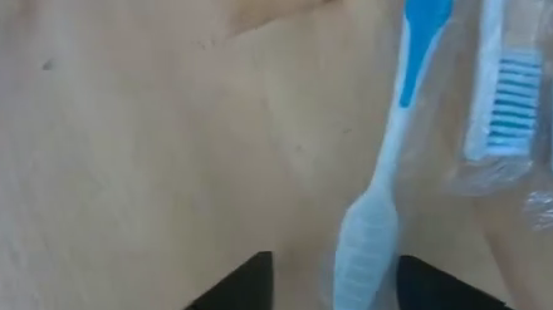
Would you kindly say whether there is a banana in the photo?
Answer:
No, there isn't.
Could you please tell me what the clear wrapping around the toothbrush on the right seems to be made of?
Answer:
Clear plastic
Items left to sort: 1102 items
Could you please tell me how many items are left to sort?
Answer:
There are 1102 items left to sort.
How far to the left or right of where the gripper is pointing is the blue-and-white wrapped toothbrush at column 371, row 241?
Answer:
Right: 11 millimeters.
Measured only along the gripper's pointing direction, how far away from the fingertips is the blue-and-white wrapped toothbrush at column 371, row 241?
Answer:
~10 millimeters.
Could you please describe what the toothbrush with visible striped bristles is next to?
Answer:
It is next to another blue-and-white toothbrush.
